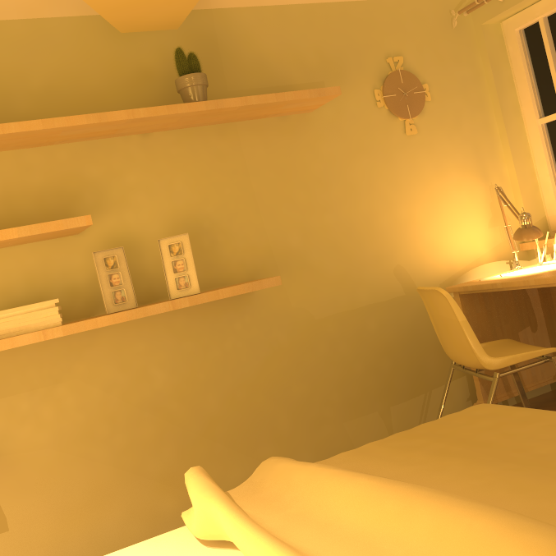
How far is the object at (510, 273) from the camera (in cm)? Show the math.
Opposite edges: (481, 281), (547, 267)
True span ≈ 34.2 cm
Apparent span = sqrt((547 - 481)^2 + (281 - 267)^2) = 67 px
Focal length ≈ 730 px
Depth = focal length * true span / apparent span = 730 * 34.2 / 67 = 372.6 cm
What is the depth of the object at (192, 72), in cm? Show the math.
Opposite edges: (179, 47), (185, 103)
True span ≈ 24.9 cm
Apparent span = sqrt((185 - 179)^2 + (103 - 47)^2) = 56 px
Depth = focal length * true span / apparent span = 730 * 24.9 / 56 = 324.6 cm
